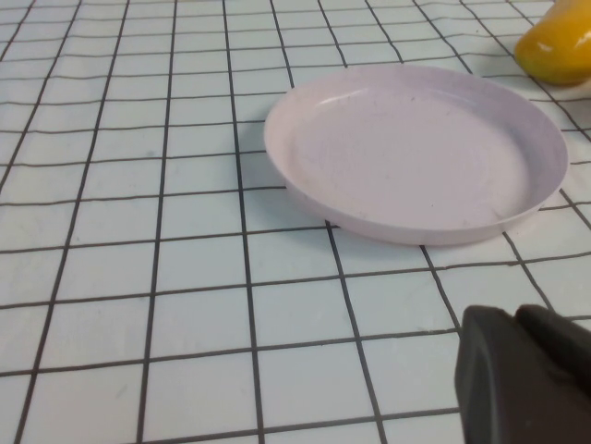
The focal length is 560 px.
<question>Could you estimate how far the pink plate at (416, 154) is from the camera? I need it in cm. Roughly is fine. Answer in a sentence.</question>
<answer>In this image, the depth of the pink plate at (416, 154) is roughly 36 centimeters.</answer>
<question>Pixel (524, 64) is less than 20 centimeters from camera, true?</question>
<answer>Nope</answer>
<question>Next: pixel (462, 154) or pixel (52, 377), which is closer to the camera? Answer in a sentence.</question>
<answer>From the camera's viewpoint, the closer of pixel (462, 154) and pixel (52, 377) is pixel (52, 377).</answer>
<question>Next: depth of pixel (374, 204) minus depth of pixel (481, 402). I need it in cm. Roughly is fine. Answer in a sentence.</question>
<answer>Depth-wise, pixel (374, 204) exceeds pixel (481, 402) by 22 centimeters.</answer>
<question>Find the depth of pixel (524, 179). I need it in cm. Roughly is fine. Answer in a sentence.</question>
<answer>The camera depth at pixel (524, 179) is 33 centimeters.</answer>
